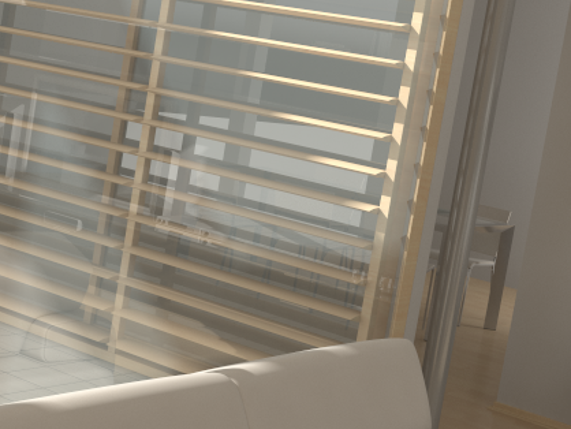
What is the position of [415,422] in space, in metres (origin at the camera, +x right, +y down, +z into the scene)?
(0.38, 0.60, 3.50)

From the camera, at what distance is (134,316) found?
3.79m

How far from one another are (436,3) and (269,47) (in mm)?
1091

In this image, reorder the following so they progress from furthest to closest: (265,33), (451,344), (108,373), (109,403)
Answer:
(451,344) → (265,33) → (108,373) → (109,403)

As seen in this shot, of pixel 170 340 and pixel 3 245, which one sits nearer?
pixel 3 245

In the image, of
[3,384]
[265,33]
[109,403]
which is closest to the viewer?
[109,403]

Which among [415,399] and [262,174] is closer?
[415,399]

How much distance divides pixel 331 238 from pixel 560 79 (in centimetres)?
204

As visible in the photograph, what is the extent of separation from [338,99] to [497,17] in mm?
1188

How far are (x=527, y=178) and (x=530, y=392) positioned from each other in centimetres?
435

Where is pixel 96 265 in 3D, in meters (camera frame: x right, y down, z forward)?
(-0.55, 0.15, 3.61)

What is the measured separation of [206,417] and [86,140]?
3.39 feet

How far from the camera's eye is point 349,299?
479cm

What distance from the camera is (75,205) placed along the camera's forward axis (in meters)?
3.49

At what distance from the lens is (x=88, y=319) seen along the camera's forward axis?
11.9 feet

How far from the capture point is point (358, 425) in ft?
10.7

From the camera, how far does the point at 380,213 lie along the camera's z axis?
4.85 meters

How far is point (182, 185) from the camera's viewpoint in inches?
151

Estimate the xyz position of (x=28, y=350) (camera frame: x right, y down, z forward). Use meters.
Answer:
(-0.72, 0.38, 3.46)

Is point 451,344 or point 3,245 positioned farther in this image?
point 451,344

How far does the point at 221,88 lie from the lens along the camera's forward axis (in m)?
3.90

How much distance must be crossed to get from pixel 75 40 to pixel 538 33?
7422mm

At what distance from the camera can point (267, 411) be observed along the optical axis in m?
2.96
